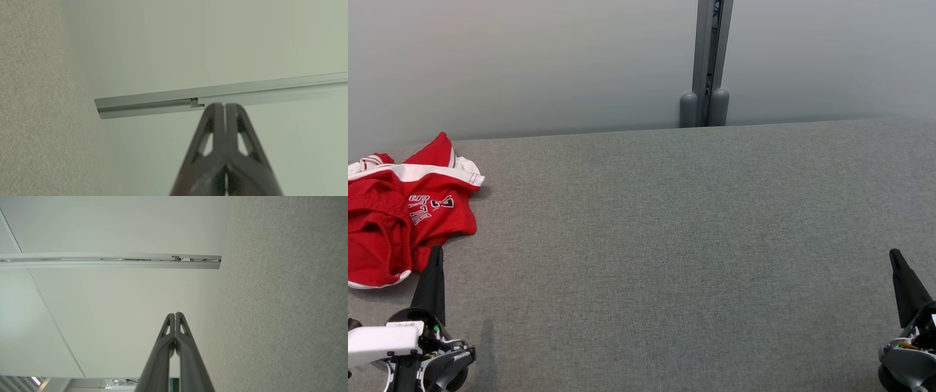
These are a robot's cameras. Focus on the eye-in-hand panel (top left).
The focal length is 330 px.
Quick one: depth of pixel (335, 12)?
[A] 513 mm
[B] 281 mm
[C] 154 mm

A

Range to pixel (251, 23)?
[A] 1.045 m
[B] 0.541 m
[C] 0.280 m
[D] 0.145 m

B

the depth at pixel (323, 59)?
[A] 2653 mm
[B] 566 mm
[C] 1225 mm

B

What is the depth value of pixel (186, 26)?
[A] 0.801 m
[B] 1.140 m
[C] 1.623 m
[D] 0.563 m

D

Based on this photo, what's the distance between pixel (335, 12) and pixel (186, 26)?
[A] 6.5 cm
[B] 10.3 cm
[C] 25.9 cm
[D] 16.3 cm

C

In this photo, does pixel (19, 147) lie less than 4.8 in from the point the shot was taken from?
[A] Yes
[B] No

B

